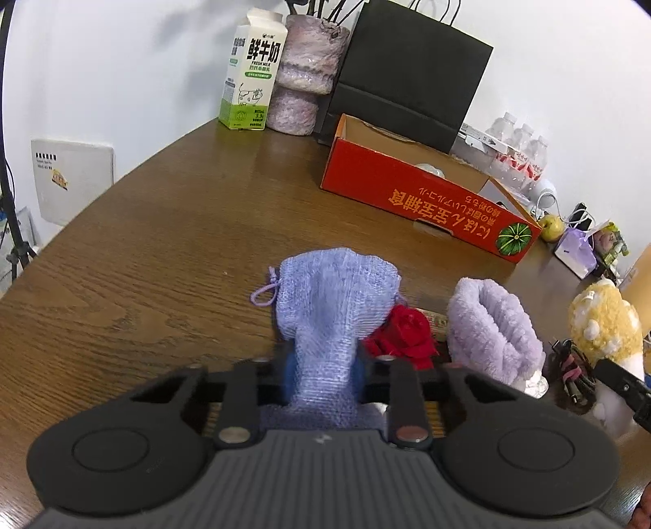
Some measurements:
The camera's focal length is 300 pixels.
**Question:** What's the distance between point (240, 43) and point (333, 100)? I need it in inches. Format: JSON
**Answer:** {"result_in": 8}

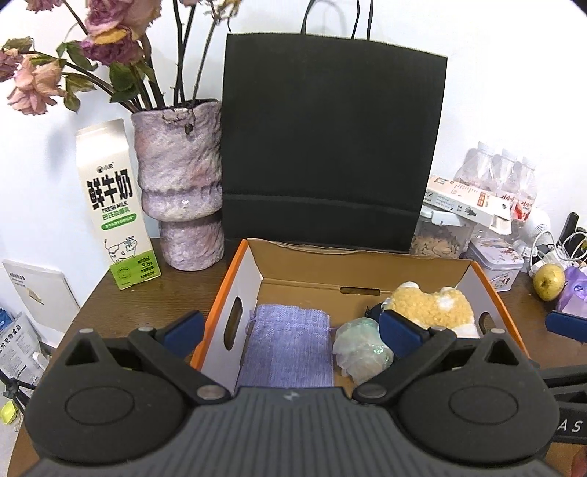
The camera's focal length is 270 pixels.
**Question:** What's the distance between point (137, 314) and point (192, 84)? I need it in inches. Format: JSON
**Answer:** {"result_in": 13}

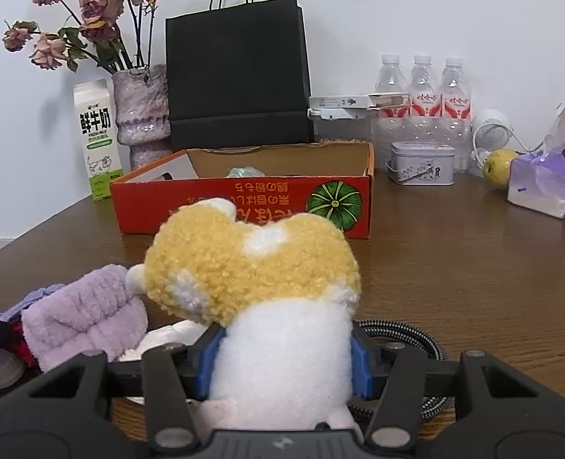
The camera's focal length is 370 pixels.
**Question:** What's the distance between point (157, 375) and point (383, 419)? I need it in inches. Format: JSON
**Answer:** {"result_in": 2}

